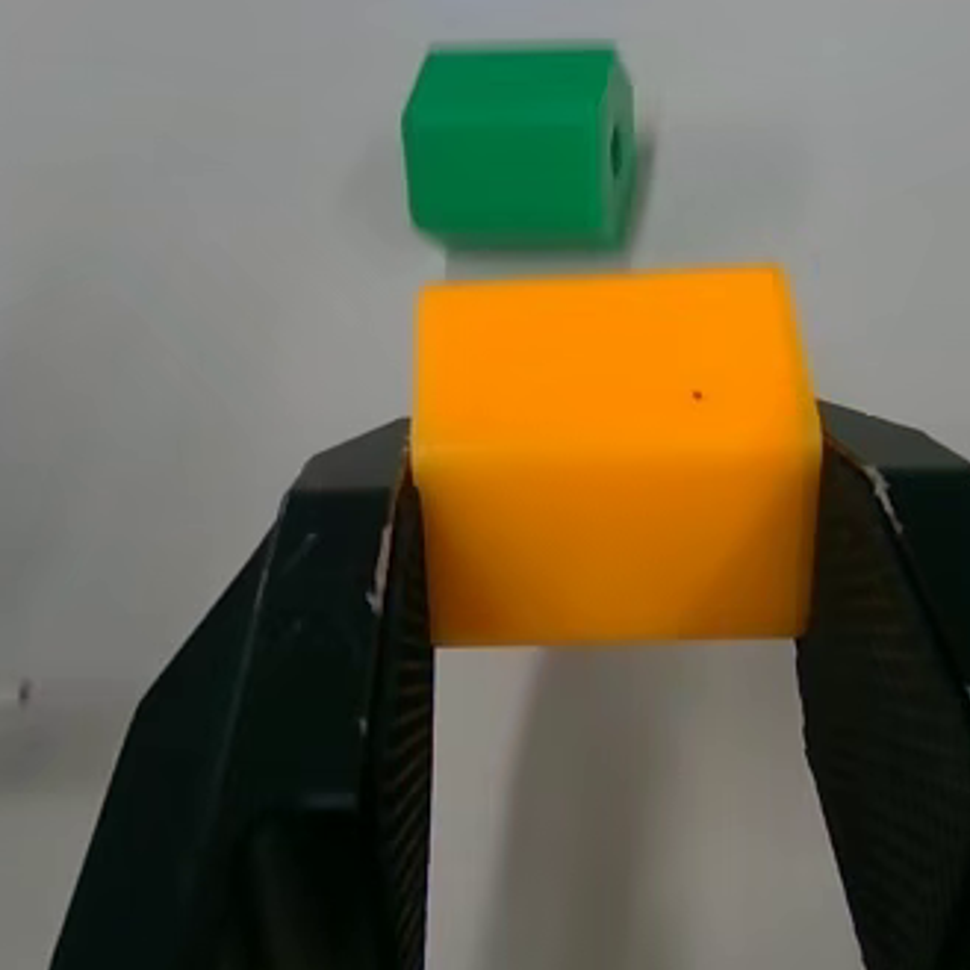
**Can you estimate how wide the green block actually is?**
3.6 cm

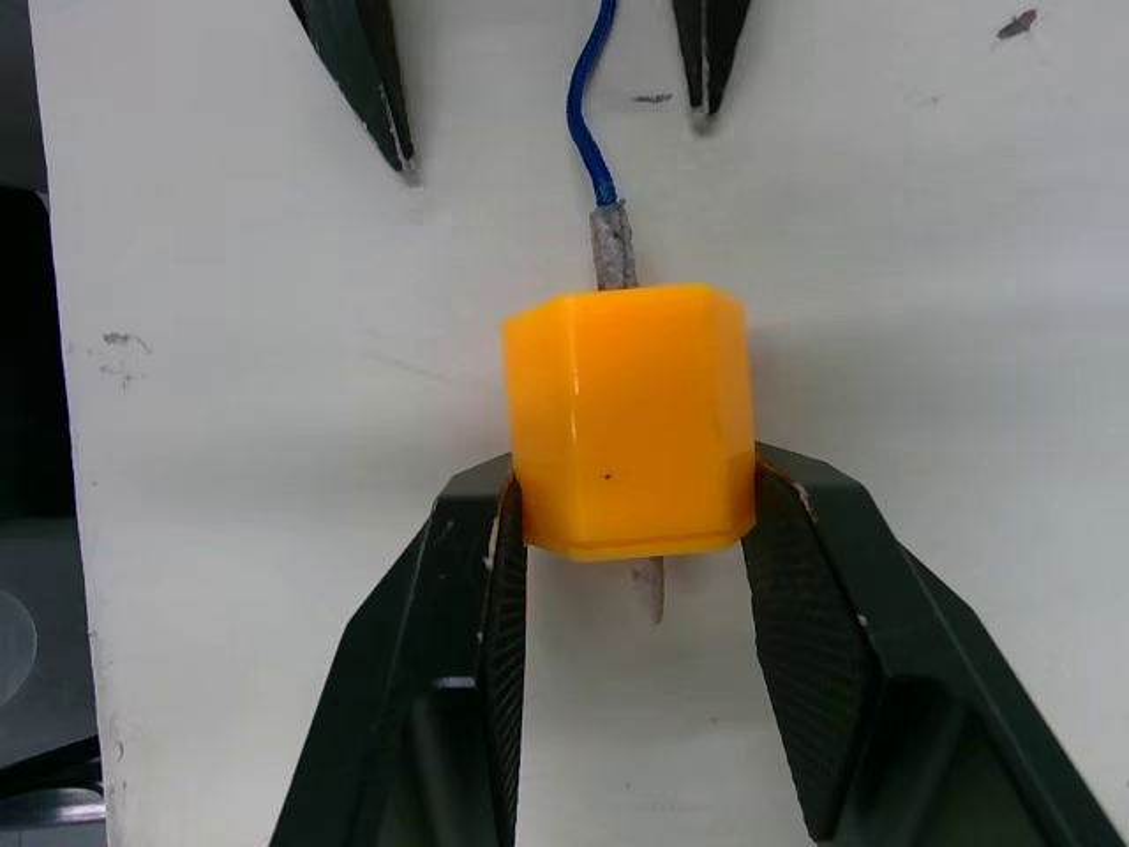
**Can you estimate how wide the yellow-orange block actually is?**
3.1 cm

